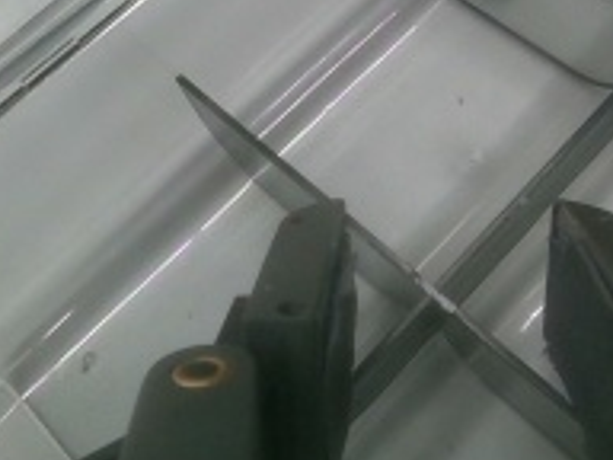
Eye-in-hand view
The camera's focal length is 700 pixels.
what's the real distance point (x=464, y=62) to point (x=221, y=397)
Answer in mm. No need to be exact. Format: JSON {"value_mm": 100}
Which is the closer of the two, point (x=474, y=257) or point (x=193, y=151)? Format: JSON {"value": "point (x=474, y=257)"}
30 mm: is point (x=285, y=321) farther than that from the camera? Format: JSON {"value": true}
Point (x=221, y=397) vs point (x=464, y=62): is the first one farther from the camera? Format: JSON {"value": false}
Distance of point (x=135, y=225) from the lens? Answer in mm. No need to be exact. Format: JSON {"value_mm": 141}
Along the viewing direction, how far away is point (x=467, y=52)? Answer in mm. No need to be exact. Format: JSON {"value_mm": 143}
Determine the distance from point (x=467, y=52) to point (x=285, y=321). Answer in mm. No need to be exact. Format: JSON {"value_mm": 92}
